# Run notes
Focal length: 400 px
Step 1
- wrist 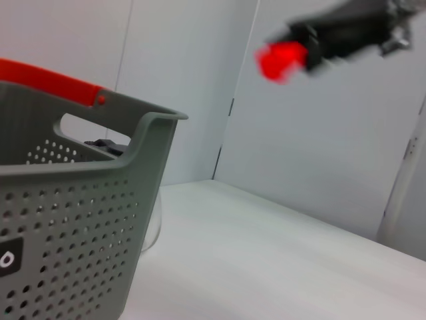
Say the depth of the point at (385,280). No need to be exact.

From the viewpoint of this photo, the point at (385,280) is 639 millimeters away.

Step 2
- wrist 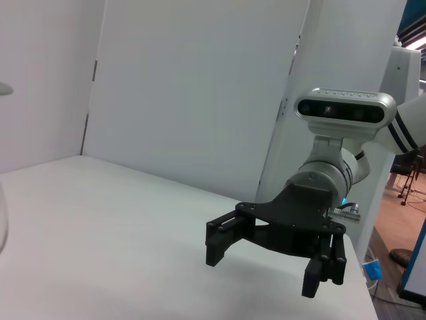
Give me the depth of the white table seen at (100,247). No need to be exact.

The camera's distance to the white table seen at (100,247) comes out to 495 millimeters.

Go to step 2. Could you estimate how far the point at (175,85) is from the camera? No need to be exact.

The camera depth at the point at (175,85) is 838 millimeters.

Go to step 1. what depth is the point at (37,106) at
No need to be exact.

The camera's distance to the point at (37,106) comes out to 450 millimeters.

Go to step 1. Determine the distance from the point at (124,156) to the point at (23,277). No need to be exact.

The Euclidean distance from the point at (124,156) to the point at (23,277) measures 97 millimeters.

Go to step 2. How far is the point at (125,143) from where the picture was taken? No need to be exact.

The distance from the camera to the point at (125,143) is 877 millimeters.

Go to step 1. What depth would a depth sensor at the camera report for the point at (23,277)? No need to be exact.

From the look of it, the point at (23,277) is 242 millimeters from the camera.

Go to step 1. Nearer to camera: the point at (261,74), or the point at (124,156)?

For the point at (261,74) versus the point at (124,156), closer to the camera is the point at (124,156).

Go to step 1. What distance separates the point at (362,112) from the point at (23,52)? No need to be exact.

The 3D distance between the point at (362,112) and the point at (23,52) comes to 652 millimeters.

